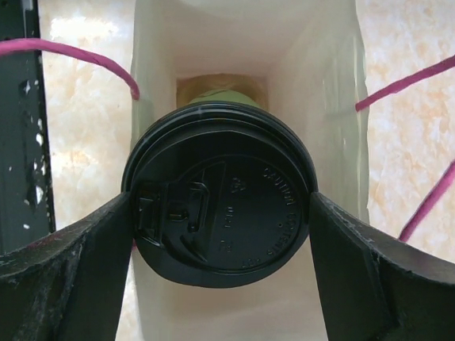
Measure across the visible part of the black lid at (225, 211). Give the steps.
True size ≈ 8.2 cm
Edge pixels: (199, 103), (244, 284)
Size in the image = √((244 - 199)² + (284 - 103)²) = 187 px
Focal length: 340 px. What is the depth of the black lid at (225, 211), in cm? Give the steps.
Distance = focal length × true size / size in the image = 340 × 8.2 / 187 = 14.9 cm
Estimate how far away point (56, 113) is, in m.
0.388
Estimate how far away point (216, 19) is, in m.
0.233
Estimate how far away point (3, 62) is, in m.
0.370
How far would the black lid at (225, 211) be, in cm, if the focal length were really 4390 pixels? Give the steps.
Distance = focal length × true size / size in the image = 4390 × 8.2 / 187 = 192.5 cm
